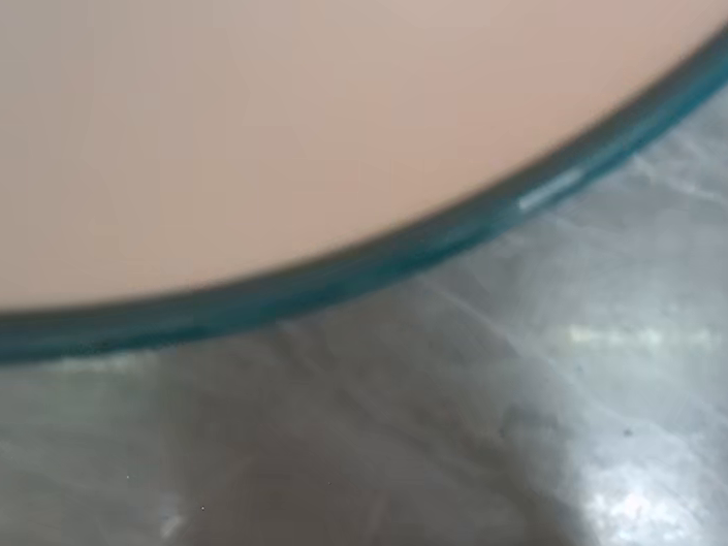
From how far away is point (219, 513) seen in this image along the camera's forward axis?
0.091 meters

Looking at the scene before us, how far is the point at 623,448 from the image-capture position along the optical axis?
0.291 ft

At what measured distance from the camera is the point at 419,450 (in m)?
0.089

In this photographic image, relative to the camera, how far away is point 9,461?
89mm

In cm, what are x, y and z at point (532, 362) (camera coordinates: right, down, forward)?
(2.2, 1.1, 8.6)

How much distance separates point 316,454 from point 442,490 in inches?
0.68

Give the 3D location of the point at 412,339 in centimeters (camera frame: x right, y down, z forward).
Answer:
(0.7, 0.8, 8.5)

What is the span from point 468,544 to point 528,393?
0.074ft

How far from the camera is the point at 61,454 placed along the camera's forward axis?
0.291ft

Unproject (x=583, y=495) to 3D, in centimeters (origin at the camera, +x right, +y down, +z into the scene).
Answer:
(3.1, 2.9, 9.1)

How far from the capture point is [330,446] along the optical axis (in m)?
0.089

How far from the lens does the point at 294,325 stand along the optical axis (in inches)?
3.35

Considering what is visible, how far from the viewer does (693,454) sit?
0.089 meters

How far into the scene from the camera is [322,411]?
0.288 feet
